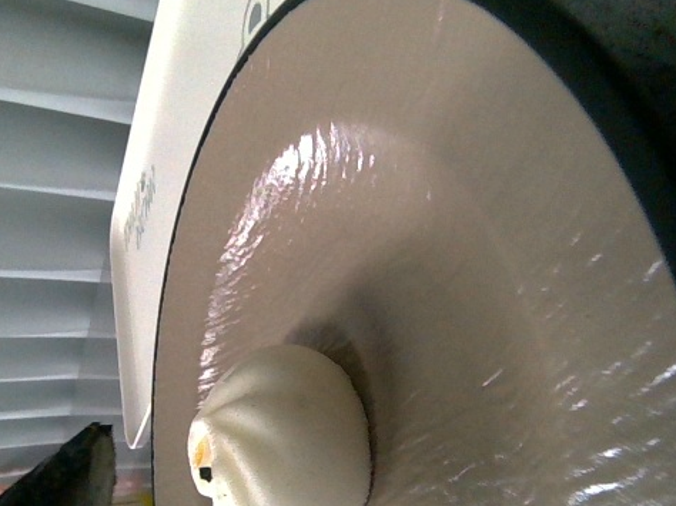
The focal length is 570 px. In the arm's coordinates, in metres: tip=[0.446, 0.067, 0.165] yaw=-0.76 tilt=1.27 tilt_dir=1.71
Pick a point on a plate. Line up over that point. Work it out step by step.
Plate: at (429, 193)
Spot straight below the gripper: (457, 436)
Error right in the picture ≈ 0.003 m
Error up in the picture ≈ 0.048 m
Picture right, in the arm's axes = (cos(yaw), sin(yaw)) = (cos(-0.76), sin(-0.76)) = (0.725, -0.689)
Picture up, in the arm's axes = (-sin(yaw), cos(yaw)) = (0.689, 0.725)
Move = error right × picture right + error up × picture up = 0.003 × (0.725, -0.689) + 0.048 × (0.689, 0.725) = (0.035, 0.033) m
New position = tip + move = (0.446, 0.067) + (0.035, 0.033) = (0.481, 0.100) m
Length of the move = √(0.035² + 0.033²) = 0.048 m
Already lined up (within 0.02 m)? 0.048 ≥ 0.02, so no
